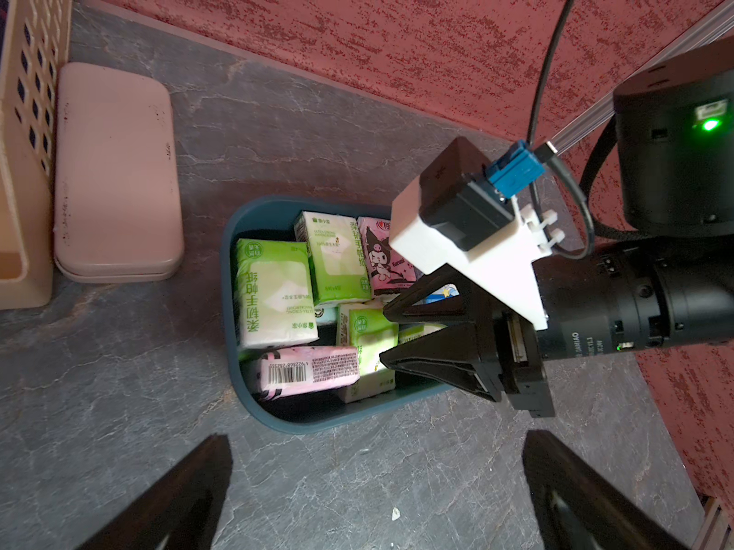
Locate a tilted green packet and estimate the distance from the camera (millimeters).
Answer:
[370,333], 254 millimeters

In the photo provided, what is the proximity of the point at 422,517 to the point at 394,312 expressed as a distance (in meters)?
0.18

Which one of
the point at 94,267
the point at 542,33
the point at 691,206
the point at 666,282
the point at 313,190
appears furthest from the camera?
the point at 542,33

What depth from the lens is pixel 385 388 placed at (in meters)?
0.27

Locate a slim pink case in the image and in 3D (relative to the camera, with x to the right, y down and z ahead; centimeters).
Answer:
(118, 177), at (-17.7, -6.6, 22.7)

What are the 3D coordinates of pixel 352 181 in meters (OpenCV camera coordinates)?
(-0.017, -0.108, 0.383)

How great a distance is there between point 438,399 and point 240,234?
248mm

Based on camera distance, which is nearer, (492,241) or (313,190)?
(492,241)

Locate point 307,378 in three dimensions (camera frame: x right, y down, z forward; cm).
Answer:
(-4.0, 6.6, 21.3)

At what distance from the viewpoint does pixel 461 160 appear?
11.5 centimetres

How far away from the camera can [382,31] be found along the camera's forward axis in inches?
16.54

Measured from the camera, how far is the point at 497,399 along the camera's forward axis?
186mm

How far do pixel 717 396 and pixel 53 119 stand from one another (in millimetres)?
969

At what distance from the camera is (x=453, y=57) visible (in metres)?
0.48

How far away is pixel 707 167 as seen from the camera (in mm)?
113

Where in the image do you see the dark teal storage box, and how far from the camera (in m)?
[229, 285], 0.204 m

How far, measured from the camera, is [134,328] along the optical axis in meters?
0.23

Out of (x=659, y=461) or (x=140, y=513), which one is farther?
(x=659, y=461)

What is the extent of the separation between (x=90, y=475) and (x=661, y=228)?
1.071ft

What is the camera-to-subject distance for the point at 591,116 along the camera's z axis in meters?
0.67
